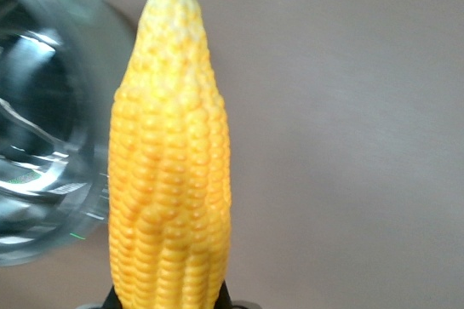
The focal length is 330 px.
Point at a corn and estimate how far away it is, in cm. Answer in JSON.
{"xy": [169, 226], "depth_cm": 10.0}
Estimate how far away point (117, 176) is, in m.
0.103
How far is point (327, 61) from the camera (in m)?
0.314
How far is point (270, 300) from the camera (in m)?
0.411
